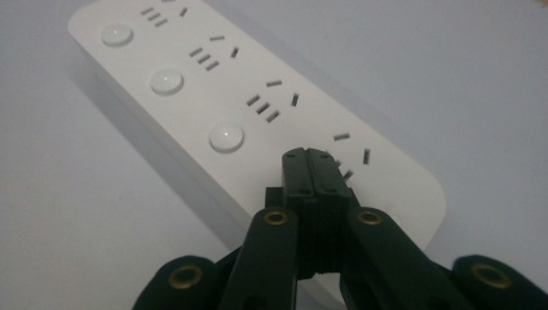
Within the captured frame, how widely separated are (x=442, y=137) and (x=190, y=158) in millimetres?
142

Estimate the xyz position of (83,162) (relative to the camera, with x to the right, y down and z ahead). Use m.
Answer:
(-0.097, 0.003, 0.142)

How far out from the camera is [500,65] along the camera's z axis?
0.633 feet

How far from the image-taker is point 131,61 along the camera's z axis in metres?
0.13

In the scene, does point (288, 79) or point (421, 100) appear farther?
point (421, 100)

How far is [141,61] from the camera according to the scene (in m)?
0.13

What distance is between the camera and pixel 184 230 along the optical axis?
0.13 meters

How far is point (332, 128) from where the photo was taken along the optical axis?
0.400 ft

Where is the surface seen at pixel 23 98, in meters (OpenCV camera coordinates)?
(-0.140, -0.032, 0.157)

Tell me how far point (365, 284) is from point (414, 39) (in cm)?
19.4

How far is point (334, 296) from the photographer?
79 millimetres

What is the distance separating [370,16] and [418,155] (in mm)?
115

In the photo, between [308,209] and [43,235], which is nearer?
[308,209]

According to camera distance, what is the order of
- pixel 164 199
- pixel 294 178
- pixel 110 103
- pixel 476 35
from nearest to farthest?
pixel 294 178
pixel 164 199
pixel 110 103
pixel 476 35

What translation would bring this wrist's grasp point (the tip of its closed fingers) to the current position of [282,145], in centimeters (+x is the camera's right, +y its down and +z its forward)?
(-0.5, -1.3, 0.4)

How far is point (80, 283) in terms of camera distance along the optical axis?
11.8 cm

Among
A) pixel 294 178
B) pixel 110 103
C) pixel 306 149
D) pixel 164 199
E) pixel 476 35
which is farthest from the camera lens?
pixel 476 35

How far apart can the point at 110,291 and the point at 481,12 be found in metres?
0.30

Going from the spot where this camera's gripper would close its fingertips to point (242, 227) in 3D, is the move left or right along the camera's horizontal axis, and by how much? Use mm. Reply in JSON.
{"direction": "left", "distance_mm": 23}

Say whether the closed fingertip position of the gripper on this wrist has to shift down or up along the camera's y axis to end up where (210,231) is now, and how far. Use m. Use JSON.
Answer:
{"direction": "down", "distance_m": 0.027}

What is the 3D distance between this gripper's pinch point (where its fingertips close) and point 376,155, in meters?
0.04

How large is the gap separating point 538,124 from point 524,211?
0.208ft

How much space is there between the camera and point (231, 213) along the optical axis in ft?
0.42

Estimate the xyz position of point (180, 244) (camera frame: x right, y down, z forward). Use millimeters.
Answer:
(-42, 41, 127)

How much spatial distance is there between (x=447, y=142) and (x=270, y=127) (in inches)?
4.36

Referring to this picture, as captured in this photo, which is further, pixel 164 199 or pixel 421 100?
pixel 421 100

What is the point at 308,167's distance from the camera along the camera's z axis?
0.09 metres
